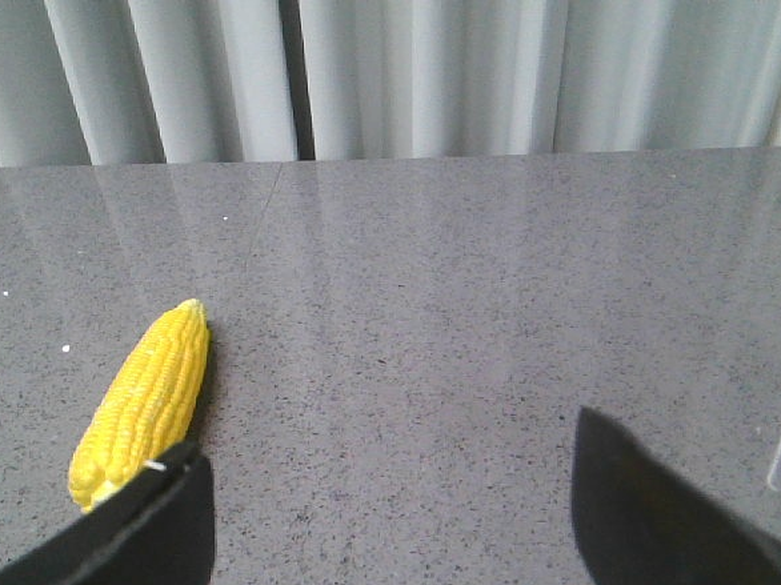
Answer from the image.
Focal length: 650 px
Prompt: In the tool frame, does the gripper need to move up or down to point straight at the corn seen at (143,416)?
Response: down

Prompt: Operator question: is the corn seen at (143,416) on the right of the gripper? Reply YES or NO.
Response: NO

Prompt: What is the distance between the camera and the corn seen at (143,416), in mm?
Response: approximately 355 mm

